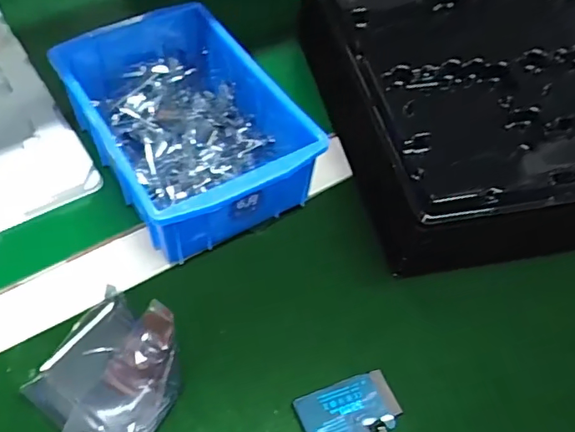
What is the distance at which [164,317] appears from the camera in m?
0.30

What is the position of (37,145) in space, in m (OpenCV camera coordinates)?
(-0.204, -0.055, 0.422)

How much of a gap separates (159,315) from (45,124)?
9.01 inches

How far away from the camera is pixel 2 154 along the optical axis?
419 mm

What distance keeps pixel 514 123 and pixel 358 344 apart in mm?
186

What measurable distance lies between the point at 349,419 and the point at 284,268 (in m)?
0.13

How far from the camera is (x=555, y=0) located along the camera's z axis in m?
0.50

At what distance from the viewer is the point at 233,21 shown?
0.61m

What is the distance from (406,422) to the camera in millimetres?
311

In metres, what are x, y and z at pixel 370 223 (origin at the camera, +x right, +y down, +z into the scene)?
(0.061, 0.008, 0.406)

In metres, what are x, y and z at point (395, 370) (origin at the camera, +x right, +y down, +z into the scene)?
(0.068, 0.100, 0.334)

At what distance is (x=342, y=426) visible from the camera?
0.30 metres

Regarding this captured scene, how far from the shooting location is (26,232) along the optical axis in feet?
1.37

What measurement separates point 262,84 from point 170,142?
0.270 feet

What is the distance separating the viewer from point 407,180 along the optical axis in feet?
1.15

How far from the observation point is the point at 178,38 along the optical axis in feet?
1.54

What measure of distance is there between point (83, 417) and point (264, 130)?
25.1 centimetres
